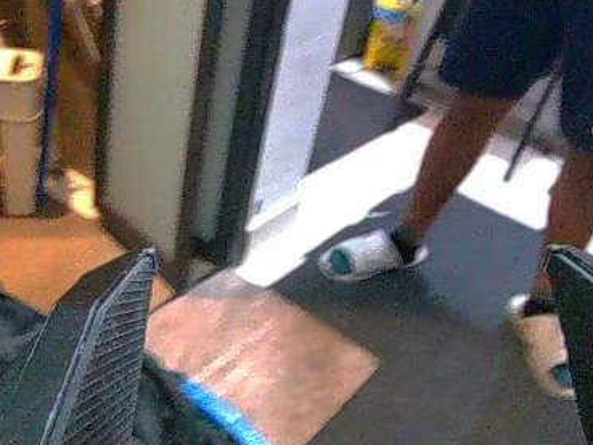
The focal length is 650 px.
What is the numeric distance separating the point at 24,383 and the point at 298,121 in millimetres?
1232

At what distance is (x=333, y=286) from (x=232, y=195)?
0.956 ft

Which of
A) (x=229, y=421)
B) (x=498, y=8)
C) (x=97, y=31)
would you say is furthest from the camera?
(x=97, y=31)

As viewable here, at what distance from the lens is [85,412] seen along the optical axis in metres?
0.080

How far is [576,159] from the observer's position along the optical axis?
1153 mm

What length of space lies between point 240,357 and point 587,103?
72.0cm

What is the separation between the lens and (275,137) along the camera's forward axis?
1.238 meters

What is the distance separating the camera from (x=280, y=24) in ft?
3.518

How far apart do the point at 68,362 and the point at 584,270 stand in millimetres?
77

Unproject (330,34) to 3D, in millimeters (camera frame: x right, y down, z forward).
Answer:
(64, -360, 1229)

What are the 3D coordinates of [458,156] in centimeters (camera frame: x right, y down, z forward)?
(31.3, -12.8, 126.3)

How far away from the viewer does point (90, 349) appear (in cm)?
8.3

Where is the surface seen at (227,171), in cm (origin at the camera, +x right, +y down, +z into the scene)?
(-13.1, -9.6, 121.1)

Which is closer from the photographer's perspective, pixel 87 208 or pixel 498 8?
pixel 498 8

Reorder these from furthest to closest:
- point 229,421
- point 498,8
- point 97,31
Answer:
point 97,31 > point 498,8 > point 229,421

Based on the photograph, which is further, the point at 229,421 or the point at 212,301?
the point at 212,301

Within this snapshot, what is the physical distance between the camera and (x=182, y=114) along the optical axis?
109.5cm

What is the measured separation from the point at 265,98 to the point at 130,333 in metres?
1.064

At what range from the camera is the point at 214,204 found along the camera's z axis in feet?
4.096

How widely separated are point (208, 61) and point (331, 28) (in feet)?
1.040

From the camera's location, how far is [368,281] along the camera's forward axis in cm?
138.3

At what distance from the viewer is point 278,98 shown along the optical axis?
1.185 m
